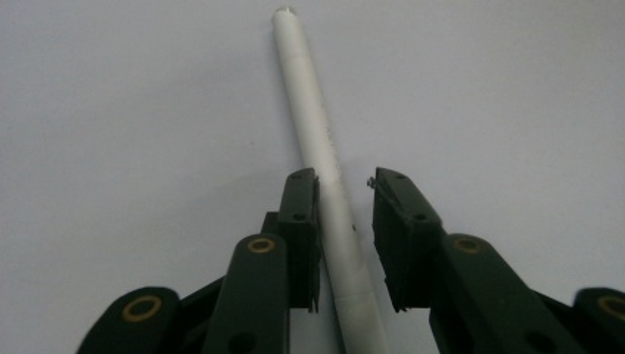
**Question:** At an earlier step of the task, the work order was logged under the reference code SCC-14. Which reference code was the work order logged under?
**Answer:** The work order was logged under the reference code SCC-14.

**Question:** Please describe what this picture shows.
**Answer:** The picture shows a slender white rod-shaped object, resembling a pen, lying on a plain pale surface between the open black jaws of a gripper.

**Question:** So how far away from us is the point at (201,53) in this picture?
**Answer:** 0.138 m

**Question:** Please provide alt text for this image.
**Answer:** A black gripper with open jaws is positioned around a slim white stick-like object on a plain light surface.

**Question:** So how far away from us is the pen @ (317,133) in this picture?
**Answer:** 0.120 m

